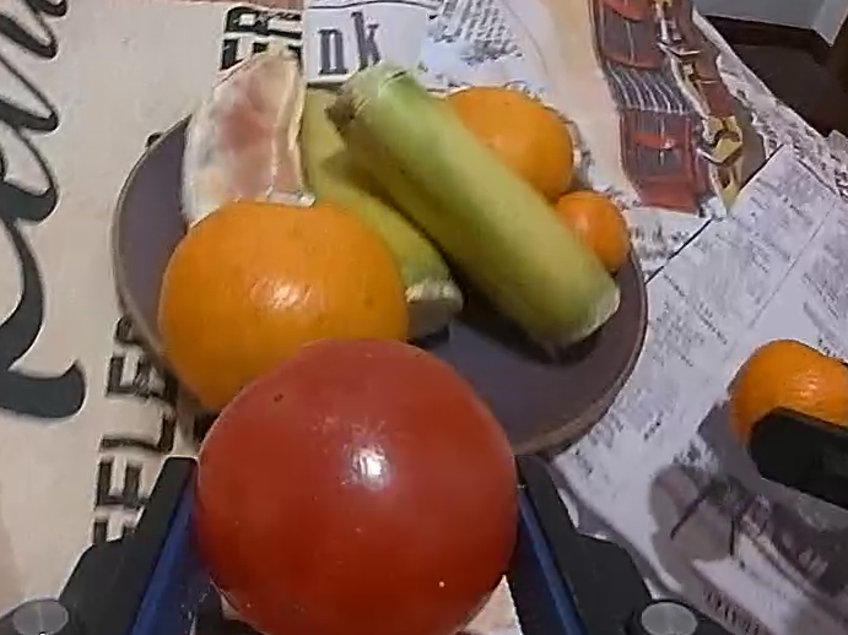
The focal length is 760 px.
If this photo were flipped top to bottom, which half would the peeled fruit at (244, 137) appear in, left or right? left
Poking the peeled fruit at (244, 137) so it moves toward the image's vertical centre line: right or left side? left
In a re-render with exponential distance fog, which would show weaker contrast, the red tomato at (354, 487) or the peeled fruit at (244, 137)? the peeled fruit
